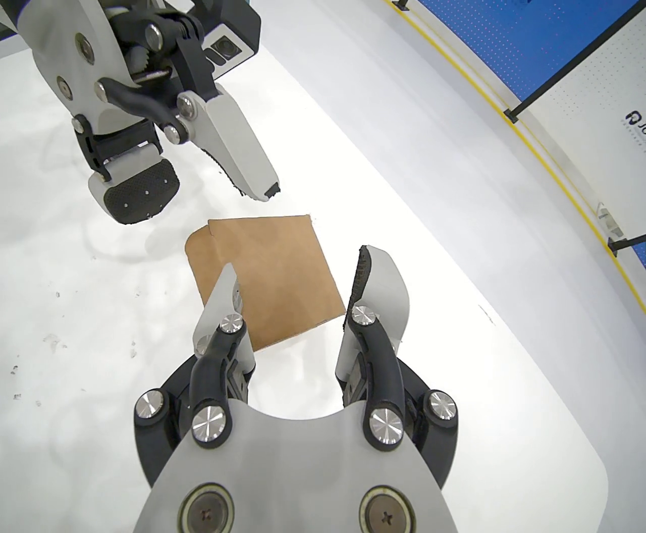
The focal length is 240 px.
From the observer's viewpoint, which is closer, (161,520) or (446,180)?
(161,520)

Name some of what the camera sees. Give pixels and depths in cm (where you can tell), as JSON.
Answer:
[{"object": "table", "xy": [101, 312], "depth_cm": 21.0}, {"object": "carton", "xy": [272, 272]}]

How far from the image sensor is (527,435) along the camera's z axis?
276mm

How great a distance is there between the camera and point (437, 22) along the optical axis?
1804 millimetres

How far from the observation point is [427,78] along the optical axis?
1594 mm

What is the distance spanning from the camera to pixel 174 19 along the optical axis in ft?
0.296

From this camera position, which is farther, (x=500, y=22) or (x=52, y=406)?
(x=500, y=22)

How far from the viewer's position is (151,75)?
0.101 m

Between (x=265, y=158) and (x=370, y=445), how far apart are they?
0.120 m

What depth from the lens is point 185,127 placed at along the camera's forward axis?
0.106 m

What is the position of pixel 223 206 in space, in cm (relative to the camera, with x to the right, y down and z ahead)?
(-9.1, -6.0, 26.6)

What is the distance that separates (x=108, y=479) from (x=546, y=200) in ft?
8.065

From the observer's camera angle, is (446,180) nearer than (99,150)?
No

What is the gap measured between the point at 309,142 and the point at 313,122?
0.037 m

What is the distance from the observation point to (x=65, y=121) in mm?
248

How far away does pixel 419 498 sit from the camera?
49 millimetres

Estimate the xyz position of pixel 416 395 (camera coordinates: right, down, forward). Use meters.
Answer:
(0.033, 0.039, 0.070)

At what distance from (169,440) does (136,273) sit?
0.203 metres
